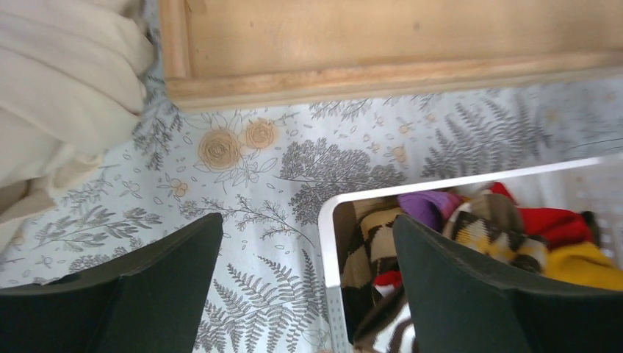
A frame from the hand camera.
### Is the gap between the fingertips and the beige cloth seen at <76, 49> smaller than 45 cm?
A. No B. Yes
B

